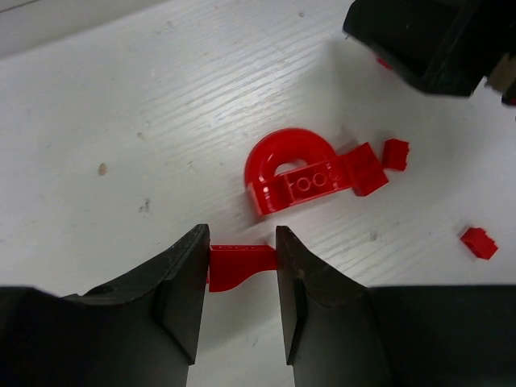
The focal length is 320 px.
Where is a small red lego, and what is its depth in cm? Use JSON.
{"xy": [482, 246], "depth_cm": 17.4}
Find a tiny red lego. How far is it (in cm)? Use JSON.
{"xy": [366, 172], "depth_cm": 16.2}
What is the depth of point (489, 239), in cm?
17.4
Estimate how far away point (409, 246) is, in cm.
17.4
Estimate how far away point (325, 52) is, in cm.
16.7
